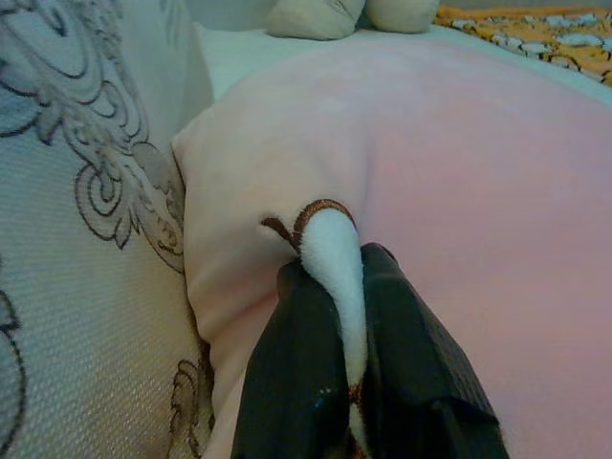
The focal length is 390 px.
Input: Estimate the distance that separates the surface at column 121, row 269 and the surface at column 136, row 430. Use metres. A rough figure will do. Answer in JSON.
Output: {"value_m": 0.05}
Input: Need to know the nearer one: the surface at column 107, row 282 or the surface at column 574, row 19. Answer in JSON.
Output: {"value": "surface at column 107, row 282"}
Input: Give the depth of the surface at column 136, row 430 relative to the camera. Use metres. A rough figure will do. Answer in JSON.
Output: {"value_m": 0.11}
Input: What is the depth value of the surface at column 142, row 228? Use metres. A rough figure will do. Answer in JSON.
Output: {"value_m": 0.15}
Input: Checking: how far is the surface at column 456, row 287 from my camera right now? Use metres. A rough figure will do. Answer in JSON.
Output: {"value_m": 0.11}
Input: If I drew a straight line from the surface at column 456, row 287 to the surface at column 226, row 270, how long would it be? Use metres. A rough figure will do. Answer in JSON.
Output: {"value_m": 0.07}
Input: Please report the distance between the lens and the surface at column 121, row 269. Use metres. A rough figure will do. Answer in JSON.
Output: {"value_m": 0.13}
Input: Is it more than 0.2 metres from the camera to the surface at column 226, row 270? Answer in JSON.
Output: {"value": false}
